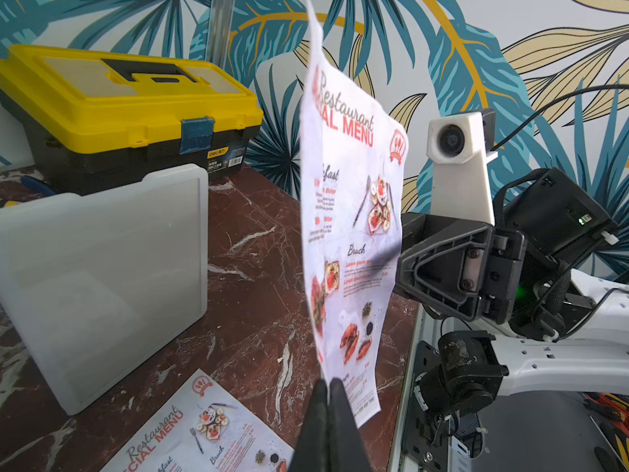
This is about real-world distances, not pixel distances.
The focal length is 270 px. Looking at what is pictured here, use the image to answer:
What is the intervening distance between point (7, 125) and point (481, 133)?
0.67 metres

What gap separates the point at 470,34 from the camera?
0.46 metres

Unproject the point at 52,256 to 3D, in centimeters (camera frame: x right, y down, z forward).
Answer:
(-19.0, 1.4, 20.6)

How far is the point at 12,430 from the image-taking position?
26.8 cm

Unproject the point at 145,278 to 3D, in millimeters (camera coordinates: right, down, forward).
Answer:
(-173, 41, 287)

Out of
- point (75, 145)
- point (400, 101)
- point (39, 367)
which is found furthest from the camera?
point (400, 101)

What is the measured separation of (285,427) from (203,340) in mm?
155

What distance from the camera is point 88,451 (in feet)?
0.91

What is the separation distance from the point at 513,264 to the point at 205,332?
38.1 cm

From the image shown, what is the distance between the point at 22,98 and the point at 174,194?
26.8 centimetres

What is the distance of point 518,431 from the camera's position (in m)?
0.48

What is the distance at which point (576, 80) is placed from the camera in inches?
16.85

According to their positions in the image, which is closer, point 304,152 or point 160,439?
point 304,152

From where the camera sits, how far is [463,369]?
13.89 inches

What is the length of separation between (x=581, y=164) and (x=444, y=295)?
0.52 metres

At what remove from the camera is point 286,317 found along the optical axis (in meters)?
0.46

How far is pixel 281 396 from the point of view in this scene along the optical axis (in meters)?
0.38

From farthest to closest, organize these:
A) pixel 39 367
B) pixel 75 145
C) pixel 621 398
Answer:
pixel 621 398, pixel 75 145, pixel 39 367

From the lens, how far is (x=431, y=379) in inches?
16.79

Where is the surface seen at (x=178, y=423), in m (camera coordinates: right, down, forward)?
(-0.155, 0.200, 0.315)

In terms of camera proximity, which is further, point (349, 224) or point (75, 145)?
point (75, 145)

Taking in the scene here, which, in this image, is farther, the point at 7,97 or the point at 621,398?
the point at 621,398

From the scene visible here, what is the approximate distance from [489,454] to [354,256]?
1.698 feet
